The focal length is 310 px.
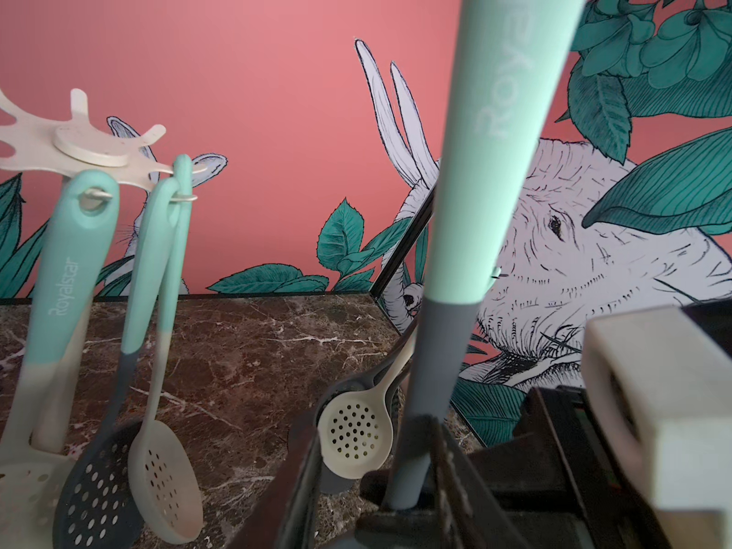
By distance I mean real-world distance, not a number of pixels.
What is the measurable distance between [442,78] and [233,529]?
0.862 m

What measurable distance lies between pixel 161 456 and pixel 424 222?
2.698 feet

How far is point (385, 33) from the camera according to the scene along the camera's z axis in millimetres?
573

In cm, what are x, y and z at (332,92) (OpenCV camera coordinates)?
(-6.4, -32.9, 58.8)

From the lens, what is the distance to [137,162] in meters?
0.153

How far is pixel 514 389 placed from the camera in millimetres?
778

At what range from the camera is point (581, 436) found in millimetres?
125

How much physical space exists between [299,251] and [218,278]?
0.197 metres

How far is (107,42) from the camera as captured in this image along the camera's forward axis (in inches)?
15.03

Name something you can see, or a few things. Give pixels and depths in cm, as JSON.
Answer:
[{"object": "skimmer handle", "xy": [479, 189], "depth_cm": 5.6}, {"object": "rack", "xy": [92, 152], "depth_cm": 13.2}]

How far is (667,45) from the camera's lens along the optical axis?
0.581 meters

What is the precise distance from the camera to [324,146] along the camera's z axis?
2.127 feet

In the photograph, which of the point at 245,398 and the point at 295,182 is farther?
the point at 295,182

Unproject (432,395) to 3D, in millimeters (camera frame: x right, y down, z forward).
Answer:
(18, 30, 83)

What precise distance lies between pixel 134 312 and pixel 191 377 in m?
0.399

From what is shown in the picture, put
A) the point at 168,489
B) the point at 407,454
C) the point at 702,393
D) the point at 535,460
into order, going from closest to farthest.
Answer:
the point at 702,393 → the point at 407,454 → the point at 535,460 → the point at 168,489

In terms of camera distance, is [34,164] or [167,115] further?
[167,115]

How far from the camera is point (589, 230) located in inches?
26.36
